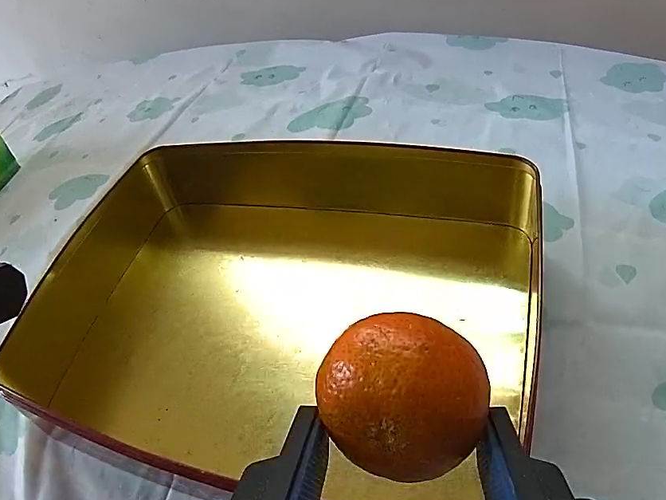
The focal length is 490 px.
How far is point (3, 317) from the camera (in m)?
0.123
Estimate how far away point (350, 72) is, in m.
0.410
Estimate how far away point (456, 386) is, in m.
0.107
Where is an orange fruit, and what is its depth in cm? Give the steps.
Location: (401, 385)
Edge pixels: (328, 352), (478, 440)
Size in the image = sqrt((478 - 328)^2 + (440 - 352)^2) = 174 px
True size: about 4.0 cm
Depth = focal length * true size / size in the image = 490 * 4.0 / 174 = 11.3 cm
